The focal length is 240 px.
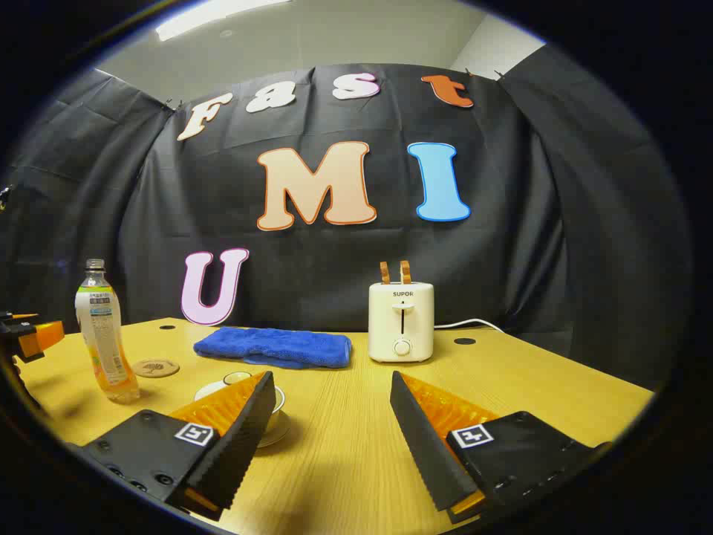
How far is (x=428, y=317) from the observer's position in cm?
42.0

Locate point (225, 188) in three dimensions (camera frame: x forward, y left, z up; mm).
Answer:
(731, 472, 333)

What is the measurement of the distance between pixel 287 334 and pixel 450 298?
0.467 meters

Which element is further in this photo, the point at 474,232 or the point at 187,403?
the point at 474,232

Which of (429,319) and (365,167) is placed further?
(365,167)

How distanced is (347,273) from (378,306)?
280 mm

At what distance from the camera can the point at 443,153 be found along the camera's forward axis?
64.5 centimetres

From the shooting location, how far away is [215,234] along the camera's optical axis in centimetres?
75.9

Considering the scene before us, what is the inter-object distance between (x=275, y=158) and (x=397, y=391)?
0.797 meters

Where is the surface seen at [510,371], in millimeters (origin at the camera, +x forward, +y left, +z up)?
(320, -277, -203)

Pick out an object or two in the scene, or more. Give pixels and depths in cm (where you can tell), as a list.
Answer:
- teacup [235, 378]
- folded blue towel [275, 347]: 41.5 cm
- bottle [101, 334]
- round coaster [155, 368]: 27.8 cm
- white toaster [400, 319]: 42.2 cm
- table [532, 401]

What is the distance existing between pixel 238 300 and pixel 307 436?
2.175 feet

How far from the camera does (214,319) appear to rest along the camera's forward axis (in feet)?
2.245

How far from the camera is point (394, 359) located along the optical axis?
42.0cm

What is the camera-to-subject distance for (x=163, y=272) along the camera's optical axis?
740 mm

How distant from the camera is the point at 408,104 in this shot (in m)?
0.658

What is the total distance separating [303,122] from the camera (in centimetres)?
68.9

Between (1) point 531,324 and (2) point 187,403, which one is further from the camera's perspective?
(1) point 531,324
